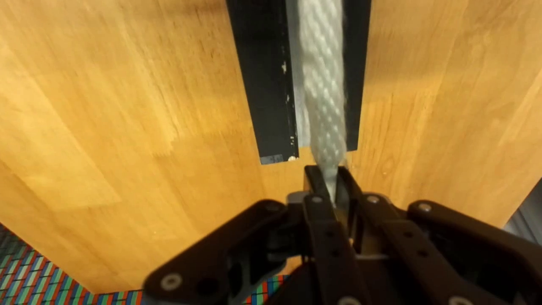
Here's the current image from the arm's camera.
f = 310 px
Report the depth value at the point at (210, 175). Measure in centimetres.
Approx. 31.0cm
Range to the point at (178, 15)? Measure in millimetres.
Approx. 201mm
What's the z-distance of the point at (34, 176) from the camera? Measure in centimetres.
Approx. 29.7cm
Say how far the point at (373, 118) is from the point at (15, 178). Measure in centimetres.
Approx. 33.9cm
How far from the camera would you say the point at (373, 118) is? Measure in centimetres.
Approx. 27.1cm
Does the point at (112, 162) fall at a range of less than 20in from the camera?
Yep
